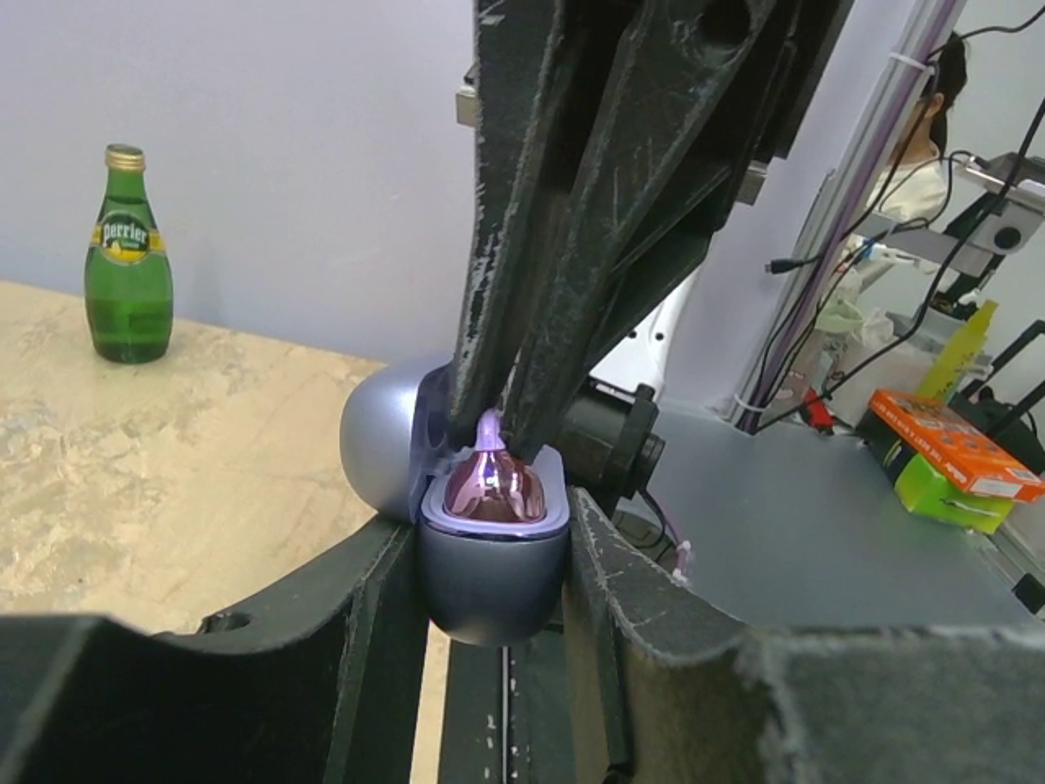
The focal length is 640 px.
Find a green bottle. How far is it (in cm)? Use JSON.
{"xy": [128, 286], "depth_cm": 54.3}
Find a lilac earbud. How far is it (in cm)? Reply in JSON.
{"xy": [492, 489], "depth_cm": 11.3}
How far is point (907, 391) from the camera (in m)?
0.833
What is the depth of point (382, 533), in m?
0.110
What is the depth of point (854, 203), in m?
0.651
